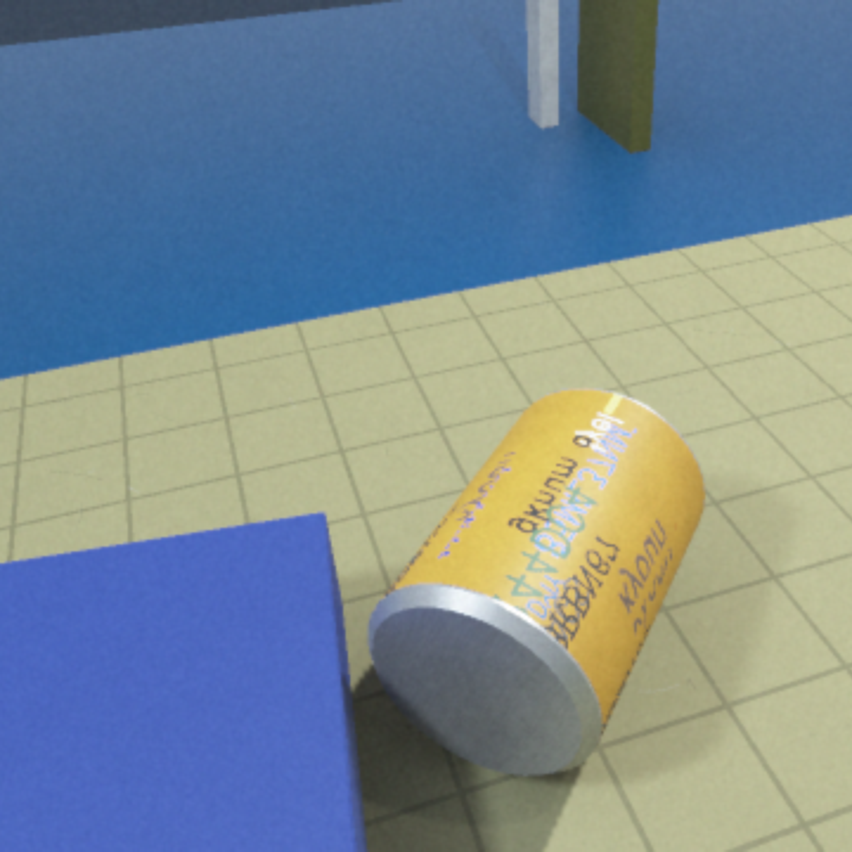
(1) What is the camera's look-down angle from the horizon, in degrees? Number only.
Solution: 36
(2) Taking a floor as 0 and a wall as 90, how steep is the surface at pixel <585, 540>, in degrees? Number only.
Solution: 30
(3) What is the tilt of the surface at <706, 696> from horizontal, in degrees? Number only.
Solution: 0
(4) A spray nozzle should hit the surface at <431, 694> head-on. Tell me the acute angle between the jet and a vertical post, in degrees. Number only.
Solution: 90
